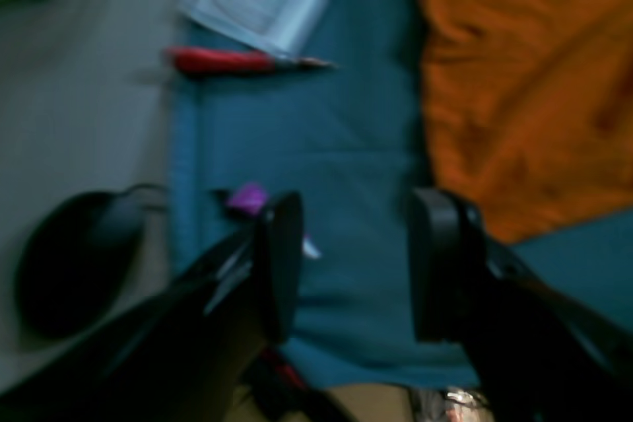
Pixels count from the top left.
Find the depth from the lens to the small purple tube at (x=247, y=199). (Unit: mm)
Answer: It's 279 millimetres away.
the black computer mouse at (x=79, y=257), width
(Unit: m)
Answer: My estimate is 0.074 metres.
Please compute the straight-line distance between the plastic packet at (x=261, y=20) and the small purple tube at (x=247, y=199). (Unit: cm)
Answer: About 16.7 centimetres apart.
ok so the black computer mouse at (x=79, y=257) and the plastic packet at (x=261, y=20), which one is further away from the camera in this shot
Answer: Farther: the plastic packet
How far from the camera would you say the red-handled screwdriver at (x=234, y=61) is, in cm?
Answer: I'd estimate 30.0 centimetres.
